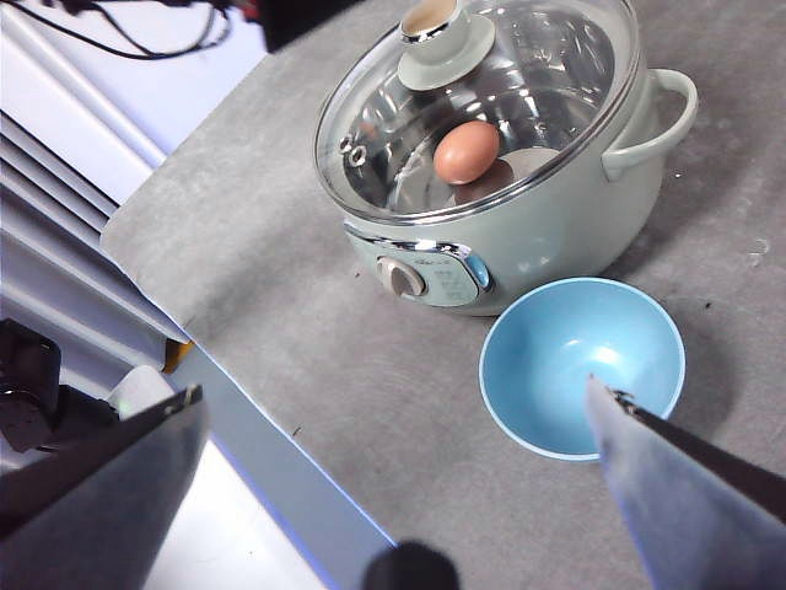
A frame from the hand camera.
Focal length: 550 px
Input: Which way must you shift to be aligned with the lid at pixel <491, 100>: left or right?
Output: right
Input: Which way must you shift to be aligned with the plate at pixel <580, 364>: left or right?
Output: right
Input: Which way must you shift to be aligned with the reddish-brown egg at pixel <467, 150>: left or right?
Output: right
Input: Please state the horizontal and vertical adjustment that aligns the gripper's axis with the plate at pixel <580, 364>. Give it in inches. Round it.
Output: 5 in right / 4 in down
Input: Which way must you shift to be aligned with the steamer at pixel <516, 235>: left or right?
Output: right
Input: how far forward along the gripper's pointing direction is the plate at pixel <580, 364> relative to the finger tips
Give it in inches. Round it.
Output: 9 in
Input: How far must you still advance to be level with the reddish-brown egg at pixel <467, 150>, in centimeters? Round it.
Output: 33 cm
